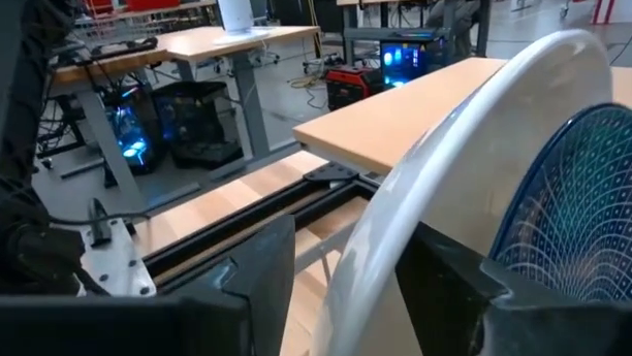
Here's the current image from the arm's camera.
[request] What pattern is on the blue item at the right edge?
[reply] A web of fine, light curved lines
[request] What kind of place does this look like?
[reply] A workshop or robotics lab
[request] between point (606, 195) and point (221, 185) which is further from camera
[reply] point (221, 185)
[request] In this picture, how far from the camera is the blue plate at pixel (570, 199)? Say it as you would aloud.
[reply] thirteen centimetres
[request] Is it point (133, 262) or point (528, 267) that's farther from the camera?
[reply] point (133, 262)
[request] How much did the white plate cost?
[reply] I can't tell the plate's price from the photo.
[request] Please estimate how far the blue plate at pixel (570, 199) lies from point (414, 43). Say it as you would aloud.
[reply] two hundred sixty-two centimetres
